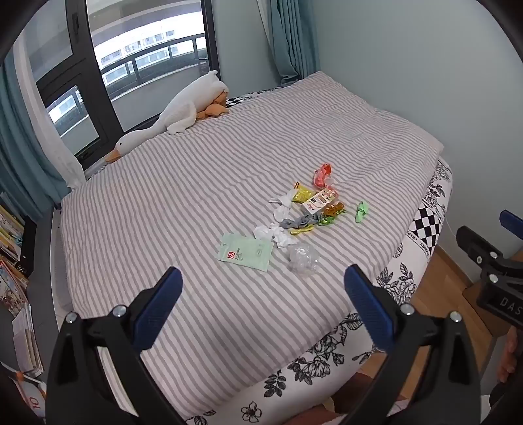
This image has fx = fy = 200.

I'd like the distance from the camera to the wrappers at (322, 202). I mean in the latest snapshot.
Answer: 59.8 cm
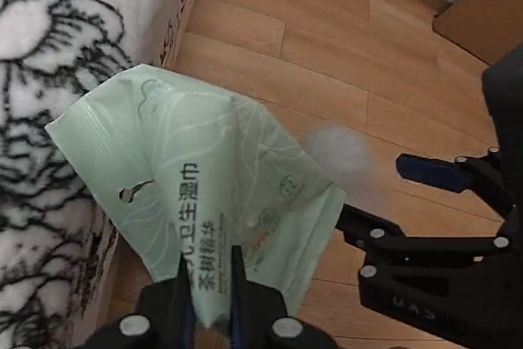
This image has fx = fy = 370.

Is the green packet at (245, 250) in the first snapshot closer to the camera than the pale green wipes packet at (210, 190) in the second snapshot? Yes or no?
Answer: No
